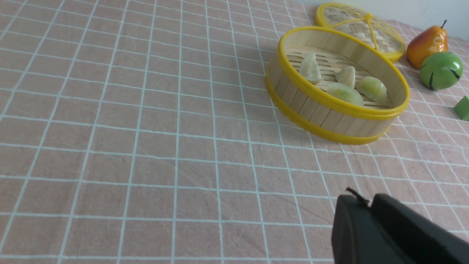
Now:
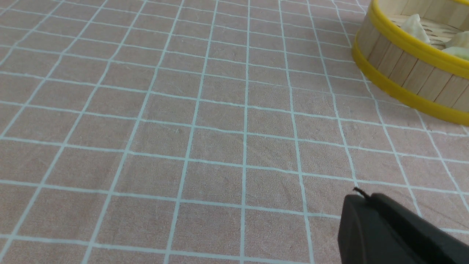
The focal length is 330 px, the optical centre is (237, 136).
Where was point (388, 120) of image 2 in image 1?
[286, 141]
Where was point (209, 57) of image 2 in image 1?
[145, 88]
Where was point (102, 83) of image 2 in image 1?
[53, 118]
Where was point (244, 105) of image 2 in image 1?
[176, 134]
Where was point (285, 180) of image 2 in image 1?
[206, 196]
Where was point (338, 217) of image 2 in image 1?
[242, 221]
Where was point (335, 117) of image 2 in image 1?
[248, 141]
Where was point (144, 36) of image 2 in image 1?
[87, 69]
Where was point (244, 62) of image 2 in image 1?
[176, 92]
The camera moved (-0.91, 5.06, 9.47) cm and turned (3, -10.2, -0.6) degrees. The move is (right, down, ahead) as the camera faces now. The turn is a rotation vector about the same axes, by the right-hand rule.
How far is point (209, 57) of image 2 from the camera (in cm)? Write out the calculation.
Same point in image 1: (145, 88)
Lens distortion: small
Corrected for the turn = (145, 88) rotated by (-3, 10.2, 0.6) degrees = (207, 106)
Parallax in y = 106 − 57 = 49 px
Pixels from centre = 106 − 136 = -30 px
Depth = (focal length × move down − pixels from centre × move ahead) / parallax = (330 × 5.06 − (-30) × 9.47) / 49 = (1669.8 − (-284.1)) / 49 = 1953.9 / 49 = 39.9 cm
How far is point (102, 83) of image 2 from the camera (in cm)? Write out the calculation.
Same point in image 1: (53, 118)
Lens distortion: small
Corrected for the turn = (53, 118) rotated by (-3, 10.2, 0.6) degrees = (124, 135)
Parallax in y = 135 − 83 = 52 px
Pixels from centre = 135 − 136 = -1 px
Depth = (focal length × move down − pixels from centre × move ahead) / parallax = (330 × 5.06 − (-1) × 9.47) / 52 = (1669.8 − (-9.47)) / 52 = 1679.27 / 52 = 32.3 cm
